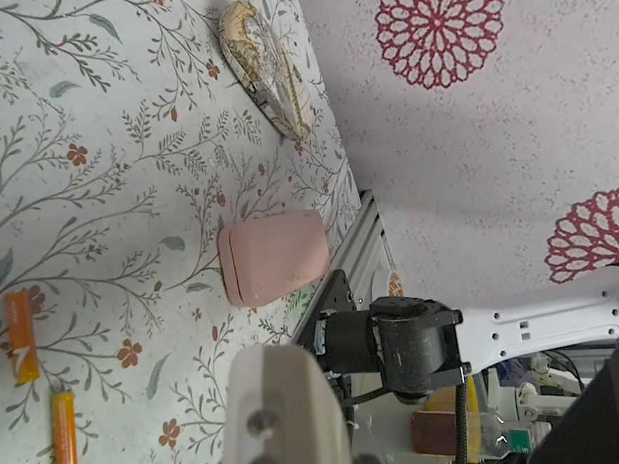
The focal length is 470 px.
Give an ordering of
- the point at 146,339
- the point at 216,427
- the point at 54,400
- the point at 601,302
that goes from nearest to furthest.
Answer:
the point at 54,400 < the point at 146,339 < the point at 216,427 < the point at 601,302

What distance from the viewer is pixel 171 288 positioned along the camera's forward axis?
0.346m

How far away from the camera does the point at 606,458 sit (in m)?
0.159

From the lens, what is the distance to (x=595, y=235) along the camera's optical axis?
2.312ft

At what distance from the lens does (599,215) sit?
68.9cm

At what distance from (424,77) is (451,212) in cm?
21.0

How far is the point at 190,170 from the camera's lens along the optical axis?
1.261 feet

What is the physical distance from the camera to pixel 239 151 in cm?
45.1

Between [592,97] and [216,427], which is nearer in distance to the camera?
[216,427]

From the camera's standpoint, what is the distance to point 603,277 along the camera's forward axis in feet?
1.538

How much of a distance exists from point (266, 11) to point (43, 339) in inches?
16.73

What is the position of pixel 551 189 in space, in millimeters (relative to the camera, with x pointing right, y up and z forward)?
(355, 59, 695)

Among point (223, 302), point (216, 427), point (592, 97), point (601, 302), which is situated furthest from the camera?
point (592, 97)

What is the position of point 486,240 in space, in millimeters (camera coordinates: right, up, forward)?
(284, -11, 765)

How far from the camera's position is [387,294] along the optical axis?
749 millimetres

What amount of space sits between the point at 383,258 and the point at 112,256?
0.540 m

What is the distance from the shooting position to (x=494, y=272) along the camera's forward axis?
786mm

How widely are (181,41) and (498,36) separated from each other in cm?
44.2

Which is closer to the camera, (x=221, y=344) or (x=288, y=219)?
(x=221, y=344)

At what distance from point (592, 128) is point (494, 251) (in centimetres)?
22.3

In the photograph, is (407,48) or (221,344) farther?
(407,48)

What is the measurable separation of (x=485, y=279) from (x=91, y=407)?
2.197 ft

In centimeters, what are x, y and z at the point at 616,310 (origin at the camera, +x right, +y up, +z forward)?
(29.3, -7.0, 45.6)
